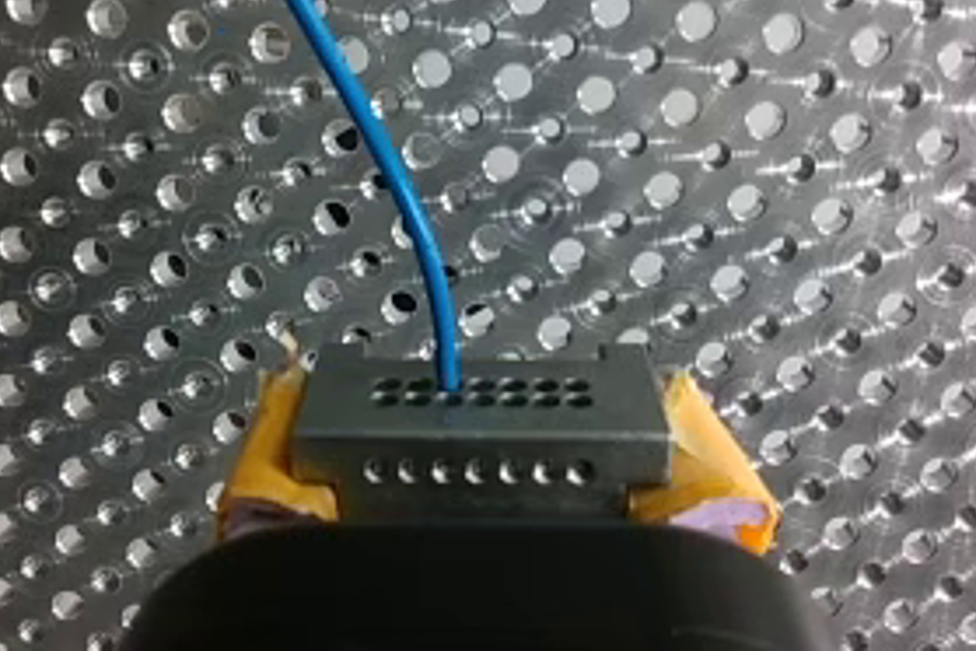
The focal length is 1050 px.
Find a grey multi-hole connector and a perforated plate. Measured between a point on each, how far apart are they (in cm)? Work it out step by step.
Grey multi-hole connector: pixel (529, 446), depth ≈ 11.3 cm
Perforated plate: pixel (774, 54), depth ≈ 24.7 cm
Difference in the image plane ≈ 9.5 cm
Depth difference = 24.7 - 11.3 = 13.4 cm
Total distance = sqrt(difference in the image plane^2 + depth difference^2) = sqrt(9.5^2 + 13.4^2) = 16.4 cm
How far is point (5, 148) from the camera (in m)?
0.27
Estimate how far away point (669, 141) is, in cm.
25.4
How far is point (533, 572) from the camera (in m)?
0.08
